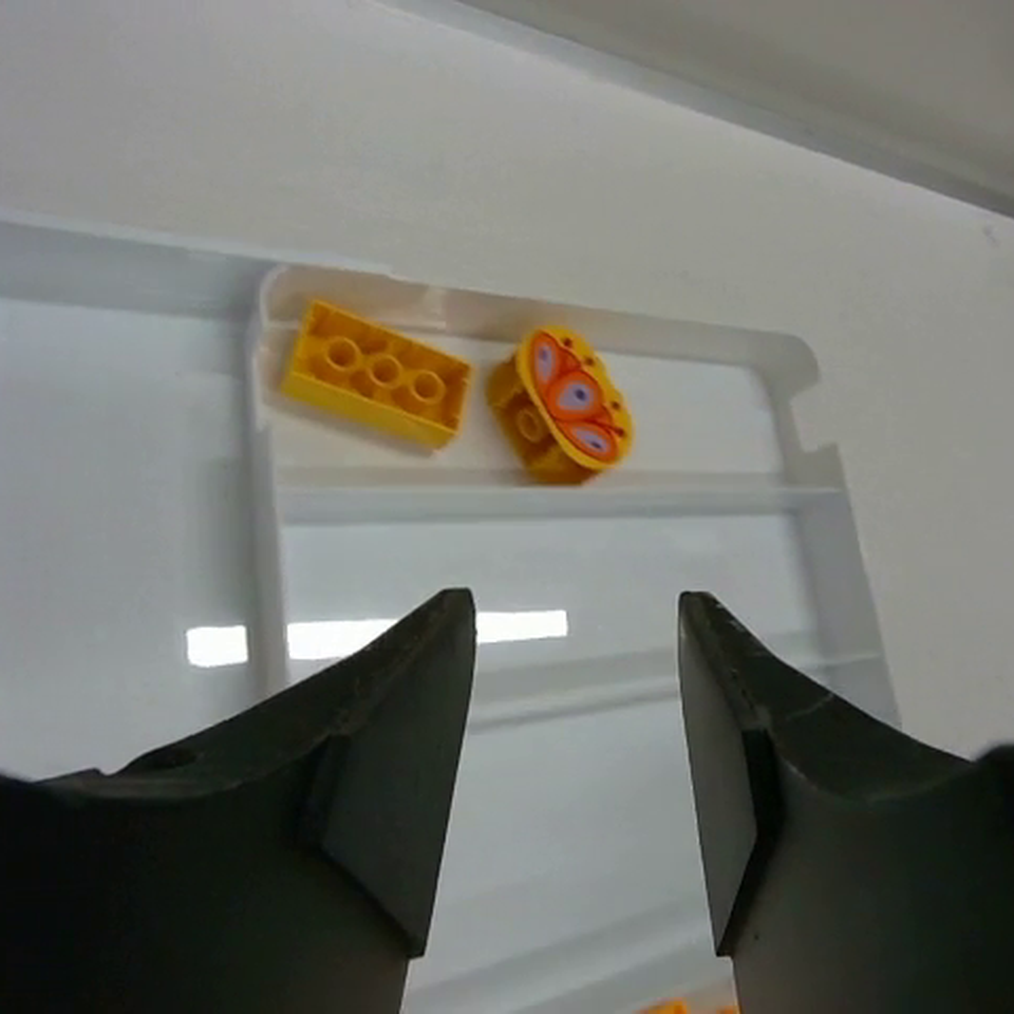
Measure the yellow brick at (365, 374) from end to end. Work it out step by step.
Real size ≈ 6.4 cm
Opposite edges: (292, 343), (461, 416)
Size in the image = √((461 − 292)² + (416 − 343)²) = 184 px
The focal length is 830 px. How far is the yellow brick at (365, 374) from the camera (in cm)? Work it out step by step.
Depth = focal length × real size / size in the image = 830 × 6.4 / 184 = 28.9 cm
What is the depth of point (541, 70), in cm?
42.0
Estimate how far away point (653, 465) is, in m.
0.38
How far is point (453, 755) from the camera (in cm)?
12.9
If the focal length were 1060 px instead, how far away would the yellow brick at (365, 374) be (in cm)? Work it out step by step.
Depth = focal length × real size / size in the image = 1060 × 6.4 / 184 = 36.9 cm
